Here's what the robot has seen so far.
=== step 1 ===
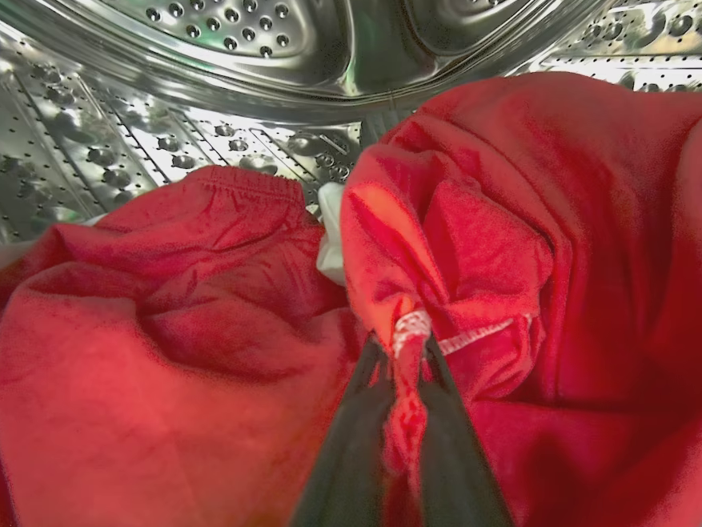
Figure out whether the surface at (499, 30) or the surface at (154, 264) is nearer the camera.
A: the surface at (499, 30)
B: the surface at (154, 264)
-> B: the surface at (154, 264)
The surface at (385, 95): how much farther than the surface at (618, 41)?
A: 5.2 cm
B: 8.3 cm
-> B: 8.3 cm
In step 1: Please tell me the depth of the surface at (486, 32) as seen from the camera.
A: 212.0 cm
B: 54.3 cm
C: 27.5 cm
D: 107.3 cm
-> C: 27.5 cm
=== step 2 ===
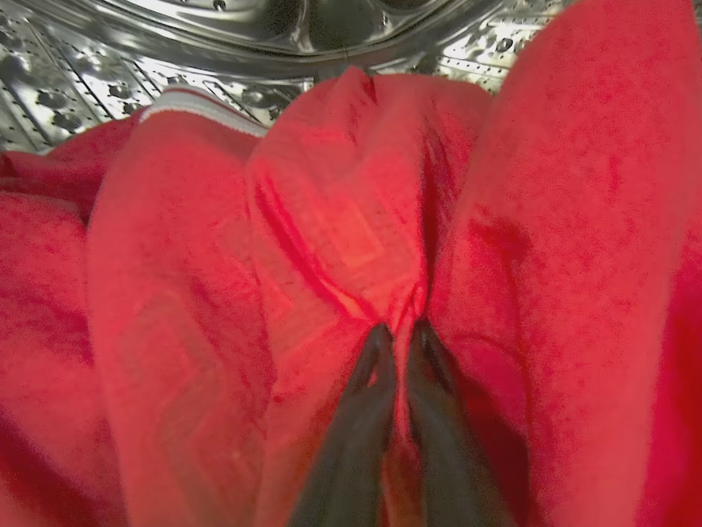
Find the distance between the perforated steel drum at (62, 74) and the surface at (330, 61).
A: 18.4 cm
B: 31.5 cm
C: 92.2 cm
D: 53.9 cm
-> A: 18.4 cm
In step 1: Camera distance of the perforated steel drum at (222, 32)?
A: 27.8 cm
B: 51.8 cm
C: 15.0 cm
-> A: 27.8 cm
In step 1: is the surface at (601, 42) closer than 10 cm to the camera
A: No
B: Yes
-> A: No
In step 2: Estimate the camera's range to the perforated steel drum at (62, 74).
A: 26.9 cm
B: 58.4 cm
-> A: 26.9 cm
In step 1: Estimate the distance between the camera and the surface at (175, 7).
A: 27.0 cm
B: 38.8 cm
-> A: 27.0 cm
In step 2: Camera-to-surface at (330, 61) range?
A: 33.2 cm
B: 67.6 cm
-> A: 33.2 cm
